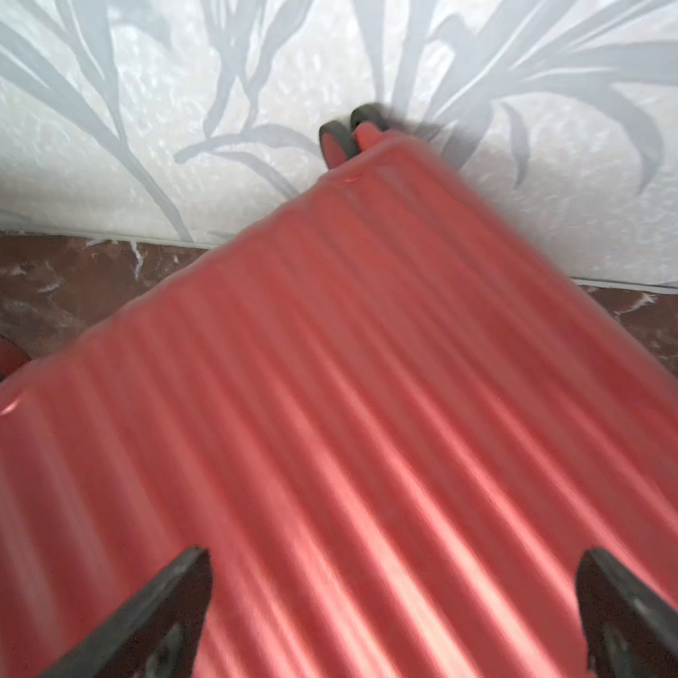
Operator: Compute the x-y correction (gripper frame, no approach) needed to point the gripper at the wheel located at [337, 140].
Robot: 0.053 m left; 0.086 m up
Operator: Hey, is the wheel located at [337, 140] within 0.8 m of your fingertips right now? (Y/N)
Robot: Y
